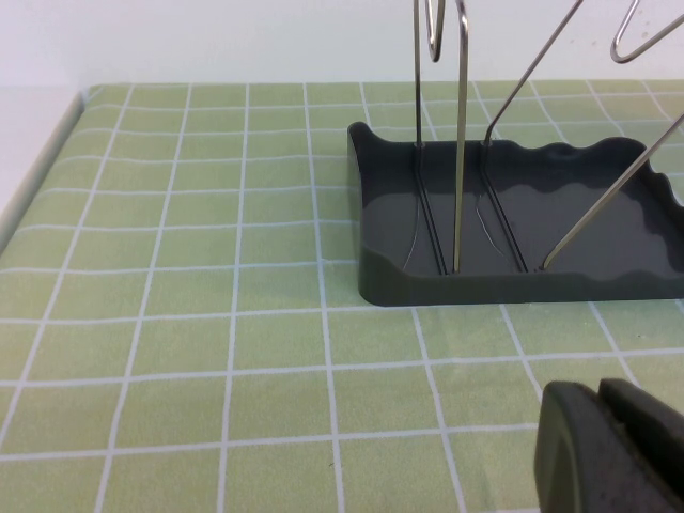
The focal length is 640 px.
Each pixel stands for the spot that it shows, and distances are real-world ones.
### Report the point-to-point distance between the spot at <539, 156> and the spot at <133, 141>.
approx. 334 mm

### Between the spot at <206, 344> and the spot at <226, 46>, what's the distance?
approx. 361 mm

### How far away does the spot at <226, 46> sit from the point where this was shot?
approx. 615 mm

### How much more depth does the spot at <305, 129> have than the spot at <57, 273>?
approx. 160 mm

